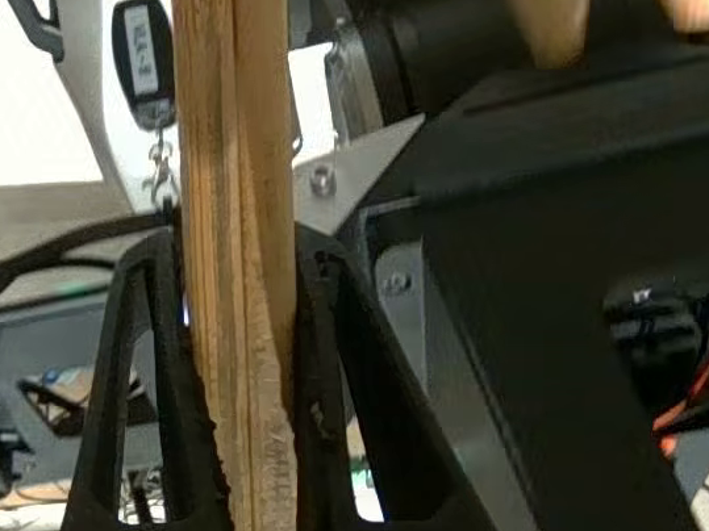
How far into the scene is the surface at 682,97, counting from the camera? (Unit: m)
approximately 0.325 meters
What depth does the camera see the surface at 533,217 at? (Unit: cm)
approximately 30.3 centimeters
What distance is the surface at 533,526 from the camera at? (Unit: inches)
approximately 10.0 inches
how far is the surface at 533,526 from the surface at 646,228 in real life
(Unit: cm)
approximately 10.5 centimeters
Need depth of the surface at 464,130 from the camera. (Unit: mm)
approximately 333 millimeters
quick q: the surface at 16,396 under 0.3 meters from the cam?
nope
